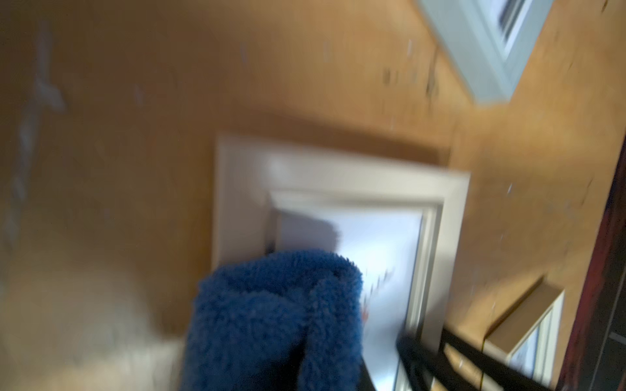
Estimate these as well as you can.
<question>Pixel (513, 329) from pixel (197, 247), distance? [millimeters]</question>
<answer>~342 mm</answer>
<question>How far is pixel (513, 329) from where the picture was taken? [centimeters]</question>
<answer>~25.2 cm</answer>
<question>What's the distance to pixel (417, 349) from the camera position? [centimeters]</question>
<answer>~14.3 cm</answer>
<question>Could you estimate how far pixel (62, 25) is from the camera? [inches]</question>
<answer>~2.5 in</answer>
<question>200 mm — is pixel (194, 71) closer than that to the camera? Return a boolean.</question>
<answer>true</answer>
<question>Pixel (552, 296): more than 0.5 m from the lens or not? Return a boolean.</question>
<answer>false</answer>
